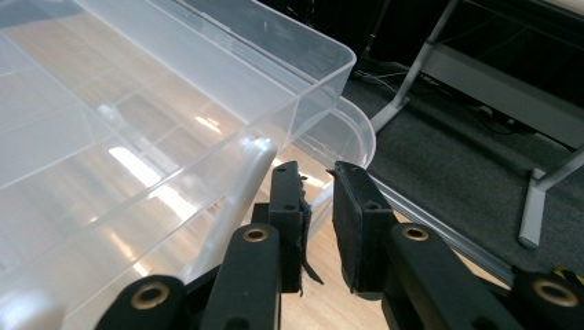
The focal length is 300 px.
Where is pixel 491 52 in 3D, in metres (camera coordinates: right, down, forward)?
(0.938, -0.527, 1.396)

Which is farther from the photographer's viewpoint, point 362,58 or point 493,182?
point 362,58

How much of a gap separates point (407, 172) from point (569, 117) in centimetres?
63.9

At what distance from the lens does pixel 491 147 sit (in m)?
1.53

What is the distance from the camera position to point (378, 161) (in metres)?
1.33

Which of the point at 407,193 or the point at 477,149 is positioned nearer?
the point at 407,193

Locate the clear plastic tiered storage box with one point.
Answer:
(138, 138)

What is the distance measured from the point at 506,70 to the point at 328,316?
1.60m

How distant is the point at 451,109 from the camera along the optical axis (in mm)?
1692

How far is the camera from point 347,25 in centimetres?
164.3

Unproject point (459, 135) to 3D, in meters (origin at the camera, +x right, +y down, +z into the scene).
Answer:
(0.873, -0.153, 1.549)

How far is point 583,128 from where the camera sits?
3.823 ft

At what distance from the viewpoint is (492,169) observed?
1425 mm

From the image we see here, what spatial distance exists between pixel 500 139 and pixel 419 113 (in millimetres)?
453

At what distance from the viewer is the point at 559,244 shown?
1.21 m

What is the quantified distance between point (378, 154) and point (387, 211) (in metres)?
1.33

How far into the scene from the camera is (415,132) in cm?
149.7

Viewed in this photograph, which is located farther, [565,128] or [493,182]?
[493,182]
